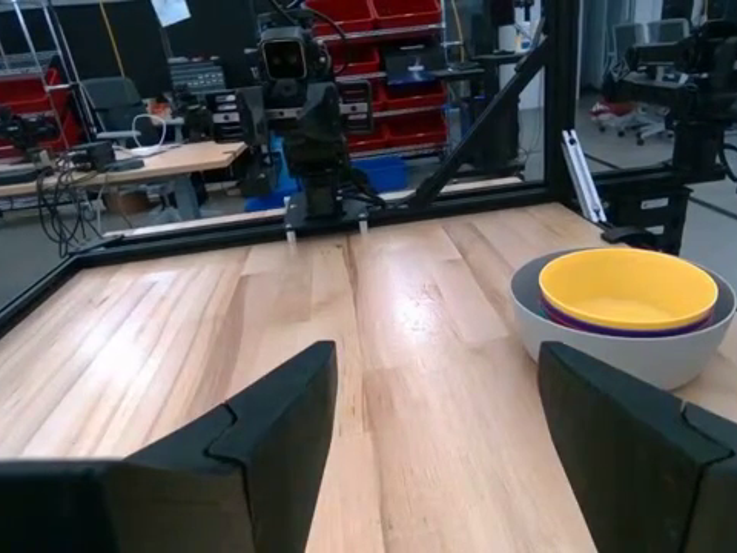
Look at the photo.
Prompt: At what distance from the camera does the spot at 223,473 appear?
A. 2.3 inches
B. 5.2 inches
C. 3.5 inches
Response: A

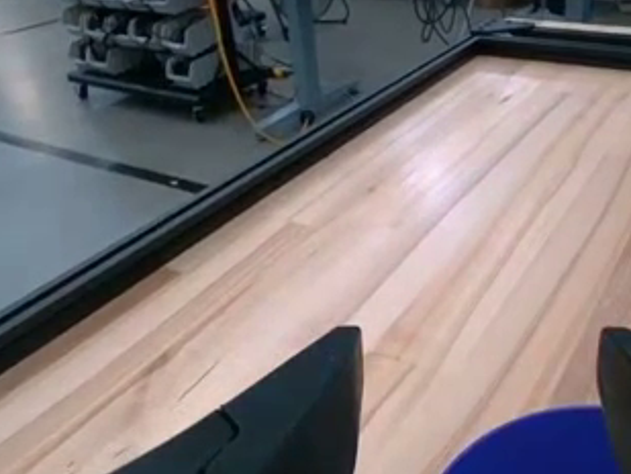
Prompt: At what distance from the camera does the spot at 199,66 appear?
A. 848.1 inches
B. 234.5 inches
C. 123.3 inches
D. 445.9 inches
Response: C

